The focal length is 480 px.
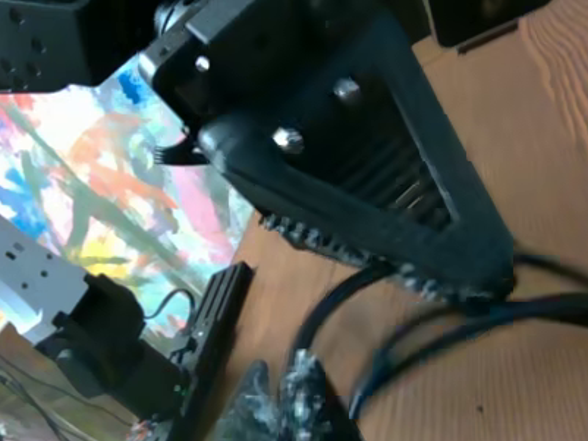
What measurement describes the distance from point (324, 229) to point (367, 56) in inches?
1.97

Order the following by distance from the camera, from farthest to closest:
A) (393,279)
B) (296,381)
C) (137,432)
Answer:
(137,432) > (393,279) > (296,381)

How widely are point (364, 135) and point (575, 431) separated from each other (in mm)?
219

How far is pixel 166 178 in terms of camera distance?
1.083 m

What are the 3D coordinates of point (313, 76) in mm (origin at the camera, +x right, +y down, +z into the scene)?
(5, -41, 136)

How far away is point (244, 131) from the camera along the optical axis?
0.134 meters

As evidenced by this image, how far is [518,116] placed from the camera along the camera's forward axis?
1.646 ft

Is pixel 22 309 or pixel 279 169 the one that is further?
pixel 22 309

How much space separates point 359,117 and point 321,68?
0.018 m

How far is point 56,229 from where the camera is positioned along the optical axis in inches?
49.83

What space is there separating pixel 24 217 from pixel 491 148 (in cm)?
121.9

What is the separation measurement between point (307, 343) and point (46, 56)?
1.081 ft

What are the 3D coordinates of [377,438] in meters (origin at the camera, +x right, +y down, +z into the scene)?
(0.057, 0.149, 0.321)

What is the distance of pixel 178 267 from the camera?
124.7 cm

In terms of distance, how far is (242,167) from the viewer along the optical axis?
13.1cm

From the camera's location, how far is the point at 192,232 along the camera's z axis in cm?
116.4

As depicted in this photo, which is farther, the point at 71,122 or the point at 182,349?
the point at 71,122

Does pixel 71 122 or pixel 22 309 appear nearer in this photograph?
pixel 22 309

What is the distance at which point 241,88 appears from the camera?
139 mm

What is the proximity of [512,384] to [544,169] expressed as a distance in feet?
0.685

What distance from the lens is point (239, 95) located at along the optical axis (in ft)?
0.460

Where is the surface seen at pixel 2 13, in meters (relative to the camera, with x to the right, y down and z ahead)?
(-0.116, -0.082, 0.186)

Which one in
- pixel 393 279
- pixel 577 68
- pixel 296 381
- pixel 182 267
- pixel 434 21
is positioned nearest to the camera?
pixel 296 381
